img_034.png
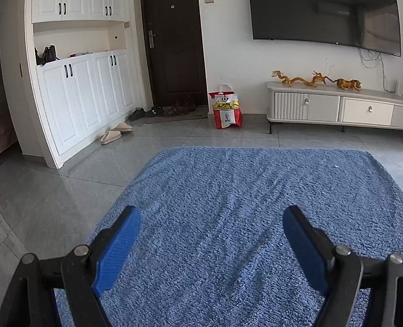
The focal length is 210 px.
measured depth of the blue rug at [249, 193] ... 0.38 m
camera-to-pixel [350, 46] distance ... 1.34 m
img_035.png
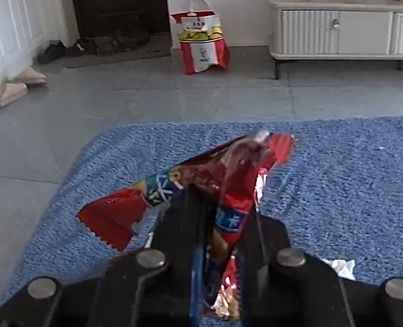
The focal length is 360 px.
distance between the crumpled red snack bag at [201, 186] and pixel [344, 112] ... 1.51 m
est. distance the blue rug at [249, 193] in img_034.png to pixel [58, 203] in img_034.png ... 1.42 m
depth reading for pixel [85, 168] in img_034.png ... 1.62 m
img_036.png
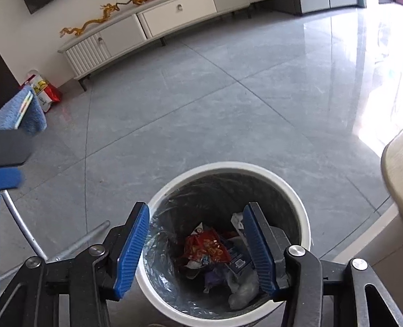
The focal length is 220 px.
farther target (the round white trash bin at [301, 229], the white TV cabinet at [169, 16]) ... the white TV cabinet
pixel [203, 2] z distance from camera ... 1.40 m
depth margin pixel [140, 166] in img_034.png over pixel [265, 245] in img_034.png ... 1.28 m
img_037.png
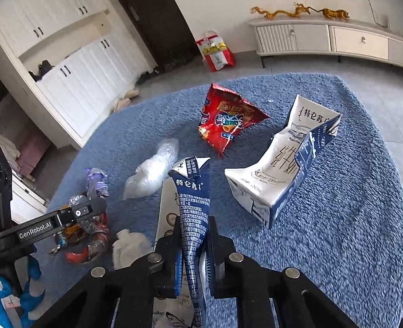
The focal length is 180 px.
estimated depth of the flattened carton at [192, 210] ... 0.10 m
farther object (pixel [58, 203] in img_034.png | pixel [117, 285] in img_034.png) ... pixel [58, 203] in img_034.png
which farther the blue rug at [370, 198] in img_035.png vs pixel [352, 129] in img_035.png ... pixel [352, 129] in img_035.png
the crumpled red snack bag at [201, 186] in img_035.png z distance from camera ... 0.12 m
